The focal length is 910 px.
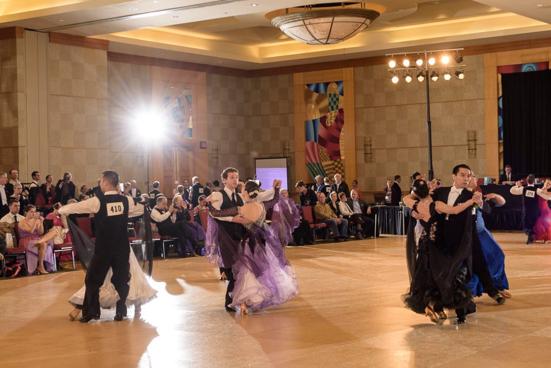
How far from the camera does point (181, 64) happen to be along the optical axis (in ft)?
73.7

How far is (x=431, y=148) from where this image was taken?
21753 mm

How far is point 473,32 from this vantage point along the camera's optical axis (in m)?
19.9

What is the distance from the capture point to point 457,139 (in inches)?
838

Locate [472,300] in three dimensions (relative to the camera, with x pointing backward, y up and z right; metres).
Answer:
(-7.69, -0.99, 1.69)

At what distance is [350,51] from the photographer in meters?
22.1

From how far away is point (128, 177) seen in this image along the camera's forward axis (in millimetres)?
21268

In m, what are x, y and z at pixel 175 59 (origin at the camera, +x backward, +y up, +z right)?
(-22.21, 3.02, -2.39)

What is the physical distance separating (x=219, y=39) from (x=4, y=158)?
260 inches

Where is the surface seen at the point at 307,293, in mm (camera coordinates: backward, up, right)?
(-10109, -1208, 362)

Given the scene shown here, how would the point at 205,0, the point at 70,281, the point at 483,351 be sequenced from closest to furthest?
1. the point at 483,351
2. the point at 70,281
3. the point at 205,0

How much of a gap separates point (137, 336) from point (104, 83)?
11.8m

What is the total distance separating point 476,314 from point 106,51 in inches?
502

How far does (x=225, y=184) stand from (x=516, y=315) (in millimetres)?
3026

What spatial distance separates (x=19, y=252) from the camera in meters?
12.9

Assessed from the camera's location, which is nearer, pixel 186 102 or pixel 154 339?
pixel 154 339

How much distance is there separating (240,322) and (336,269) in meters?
4.42

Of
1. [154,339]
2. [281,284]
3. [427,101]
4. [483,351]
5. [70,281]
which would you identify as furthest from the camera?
[427,101]

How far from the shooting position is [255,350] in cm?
691

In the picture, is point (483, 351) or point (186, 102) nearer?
point (483, 351)

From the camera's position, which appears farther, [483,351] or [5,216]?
[5,216]

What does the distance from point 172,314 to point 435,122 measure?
13.8 metres

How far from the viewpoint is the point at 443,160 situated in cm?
2161
